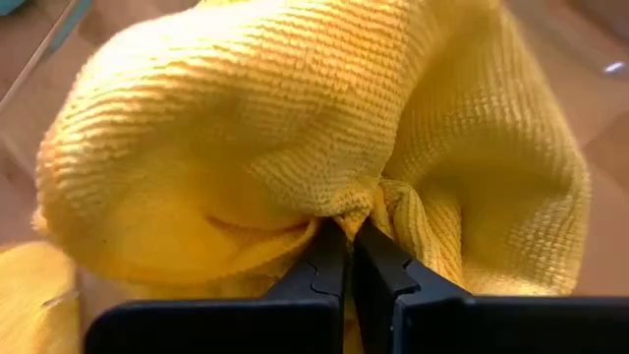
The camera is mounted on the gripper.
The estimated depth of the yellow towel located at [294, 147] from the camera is eight centimetres.
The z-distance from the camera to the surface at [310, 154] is eight centimetres.
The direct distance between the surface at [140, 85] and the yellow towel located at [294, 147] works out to four centimetres.
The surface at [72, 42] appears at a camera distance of nineteen centimetres.
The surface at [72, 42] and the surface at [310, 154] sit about nineteen centimetres from each other.
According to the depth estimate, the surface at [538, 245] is nine centimetres from the camera.
